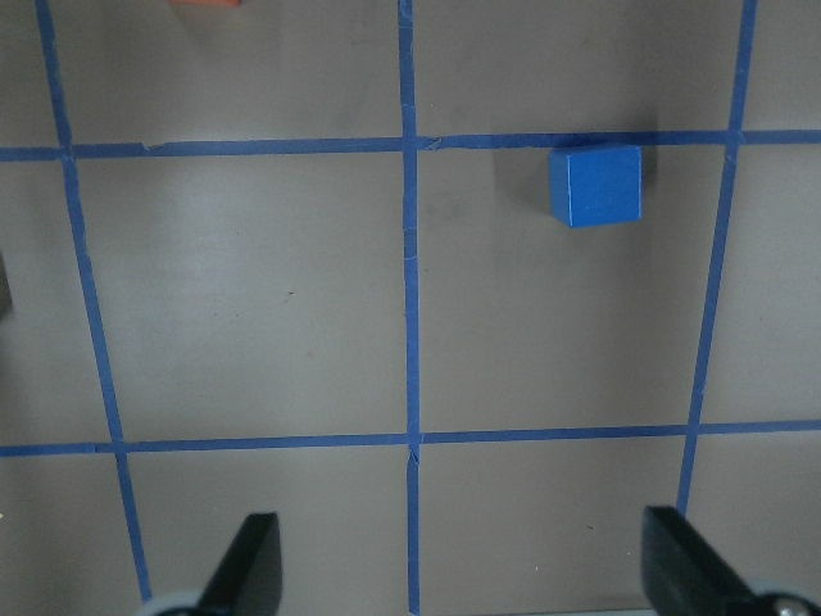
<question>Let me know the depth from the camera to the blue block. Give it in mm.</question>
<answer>391</answer>
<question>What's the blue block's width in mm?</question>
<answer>60</answer>
